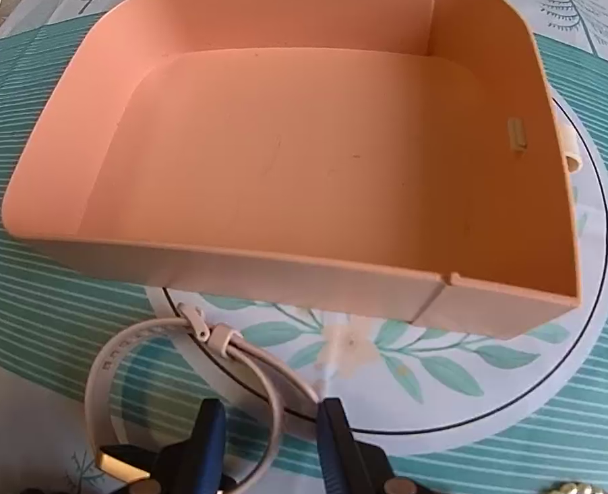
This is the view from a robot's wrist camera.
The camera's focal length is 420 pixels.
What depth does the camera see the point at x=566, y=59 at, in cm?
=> 17.6cm
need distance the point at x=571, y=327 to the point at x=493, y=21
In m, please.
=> 0.120m
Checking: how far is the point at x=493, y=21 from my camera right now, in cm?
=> 13.4cm
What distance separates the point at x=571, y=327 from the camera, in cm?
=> 12.6cm
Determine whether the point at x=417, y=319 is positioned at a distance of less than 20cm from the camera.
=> Yes
